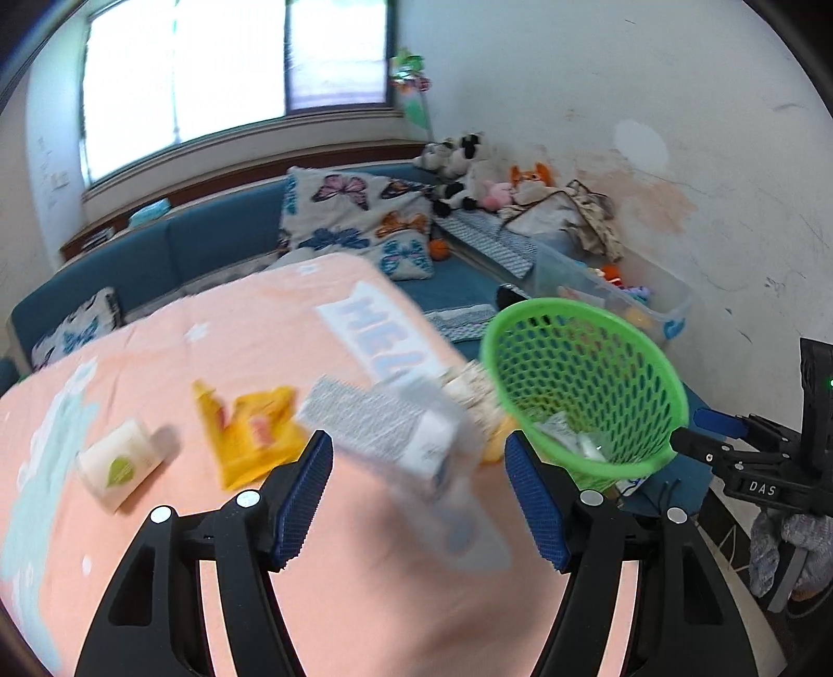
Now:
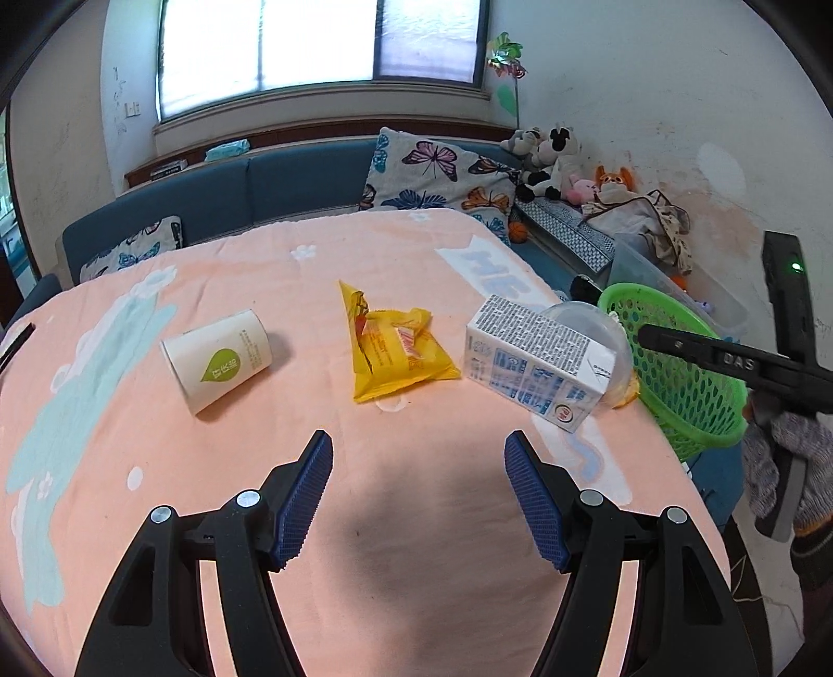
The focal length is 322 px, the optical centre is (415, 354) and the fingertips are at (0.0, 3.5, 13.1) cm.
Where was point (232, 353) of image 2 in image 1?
[126, 460]
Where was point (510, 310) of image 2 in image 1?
[338, 392]
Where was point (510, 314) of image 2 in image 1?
[338, 397]
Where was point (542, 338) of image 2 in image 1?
[369, 419]
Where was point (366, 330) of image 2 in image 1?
[230, 421]
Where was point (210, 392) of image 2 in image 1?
[118, 494]
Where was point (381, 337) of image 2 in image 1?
[240, 428]
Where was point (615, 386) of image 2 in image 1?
[476, 447]
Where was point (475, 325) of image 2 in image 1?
[302, 415]
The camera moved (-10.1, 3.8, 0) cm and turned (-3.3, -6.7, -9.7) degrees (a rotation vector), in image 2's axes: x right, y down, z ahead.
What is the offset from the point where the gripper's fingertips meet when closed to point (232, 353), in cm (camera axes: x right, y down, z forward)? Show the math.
Match in image 1: (126, 460)
Lens distortion: too large to triangulate
Estimated depth ≈ 21.0 cm
Right of the camera ≈ -13.5 cm
Down from the camera ≈ 0.0 cm
From the fingertips = (right, down, depth) - fingertips = (-13.5, 0.0, 21.0) - (0.0, 3.5, 13.1) = (-13.5, -3.5, 7.9) cm
If I closed now, would that point be between the fingertips? no
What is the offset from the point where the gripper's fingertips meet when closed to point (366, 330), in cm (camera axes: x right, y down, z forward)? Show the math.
Match in image 1: (230, 421)
Lens distortion: too large to triangulate
Estimated depth ≈ 26.8 cm
Right of the camera = (x - centre x) × depth / focal length = (366 - 415) × 26.8 / 322 = -4.1 cm
Down from the camera = (y - centre y) × depth / focal length = (330 - 354) × 26.8 / 322 = -2.0 cm
From the fingertips = (right, down, depth) - fingertips = (-4.1, -2.0, 26.8) - (0.0, 3.5, 13.1) = (-4.1, -5.5, 13.7) cm
If I closed now, would that point be between the fingertips? no
